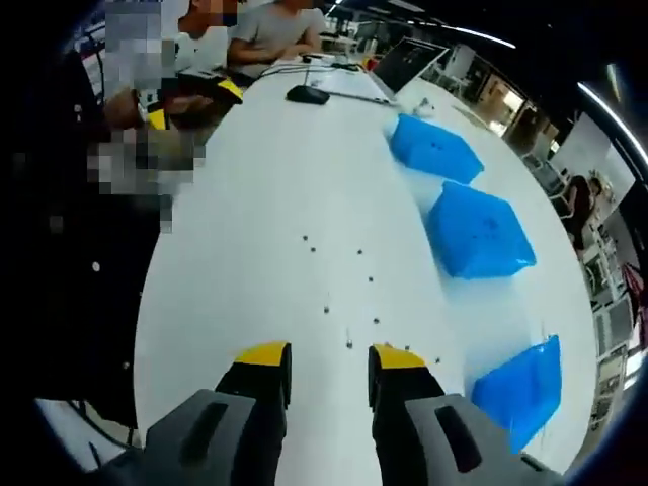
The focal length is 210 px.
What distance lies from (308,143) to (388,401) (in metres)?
0.338

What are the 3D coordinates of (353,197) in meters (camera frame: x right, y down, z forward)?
(0.032, -0.060, 0.266)

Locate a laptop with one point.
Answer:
(405, 63)

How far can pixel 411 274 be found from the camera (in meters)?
0.223

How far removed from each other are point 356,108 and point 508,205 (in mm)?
386

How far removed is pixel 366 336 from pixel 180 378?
17.4 centimetres

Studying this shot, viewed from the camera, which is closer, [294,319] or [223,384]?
[223,384]

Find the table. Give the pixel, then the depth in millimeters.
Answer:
[253,203], 233 millimeters

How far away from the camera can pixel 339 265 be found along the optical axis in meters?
0.213

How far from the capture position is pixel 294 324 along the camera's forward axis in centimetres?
17.5

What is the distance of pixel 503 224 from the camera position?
268 mm

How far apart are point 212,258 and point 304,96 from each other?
1.324 feet

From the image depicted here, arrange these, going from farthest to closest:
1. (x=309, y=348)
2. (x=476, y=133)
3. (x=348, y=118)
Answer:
(x=476, y=133), (x=348, y=118), (x=309, y=348)

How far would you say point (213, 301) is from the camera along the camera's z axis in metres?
0.170

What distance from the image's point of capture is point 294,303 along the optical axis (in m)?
0.185

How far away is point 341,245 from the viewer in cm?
22.5

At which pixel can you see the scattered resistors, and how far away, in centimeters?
(349, 345), 17.4 centimeters

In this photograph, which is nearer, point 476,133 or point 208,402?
point 208,402

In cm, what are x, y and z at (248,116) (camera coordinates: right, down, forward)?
(-15.2, -24.6, 33.7)

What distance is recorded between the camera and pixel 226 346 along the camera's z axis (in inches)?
6.01
